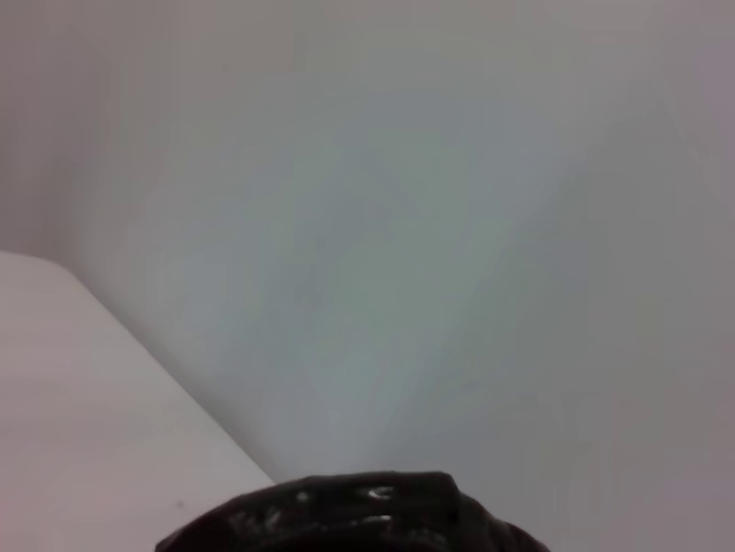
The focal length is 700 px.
1. Depth to the spot at (269, 82), please. Tell me briefly.
About 0.594m.
2. So how much further back is the spot at (80, 101) than the spot at (386, 60), then? Tell me briefly.
Around 0.252m deeper.
3. How far into the scene is the spot at (28, 503), counting from the camera? Tell me briefly.
0.391m from the camera.
